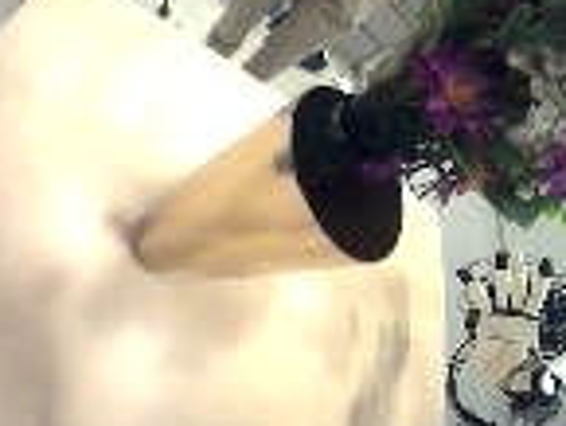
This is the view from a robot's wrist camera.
the point at (185, 369) depth (from camera): 29.2 cm
the point at (411, 255) depth (from camera): 73.3 cm
the point at (357, 193) depth (from camera): 16.8 cm
the point at (337, 197) depth (from camera): 16.1 cm
the point at (161, 345) depth (from camera): 28.1 cm
the point at (302, 72) depth (from camera): 201.2 cm
